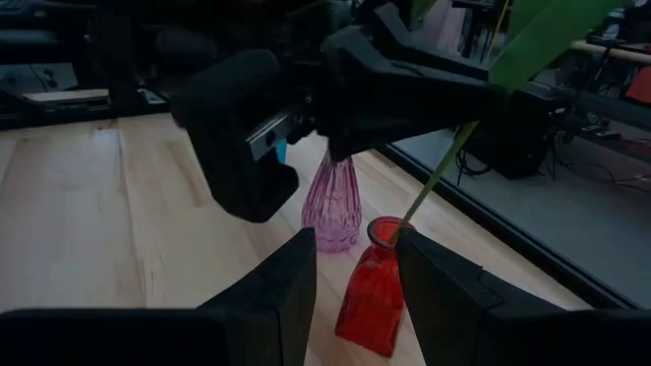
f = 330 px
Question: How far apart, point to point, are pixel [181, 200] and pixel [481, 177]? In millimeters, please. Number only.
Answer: 2130

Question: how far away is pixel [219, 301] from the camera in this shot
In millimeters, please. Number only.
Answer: 61

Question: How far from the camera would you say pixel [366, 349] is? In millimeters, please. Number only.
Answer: 276

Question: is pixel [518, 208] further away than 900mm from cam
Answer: Yep

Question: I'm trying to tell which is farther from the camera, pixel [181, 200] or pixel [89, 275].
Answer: pixel [181, 200]

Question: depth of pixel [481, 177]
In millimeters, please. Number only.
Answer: 2178

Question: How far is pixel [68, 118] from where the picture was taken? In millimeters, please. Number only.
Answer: 562

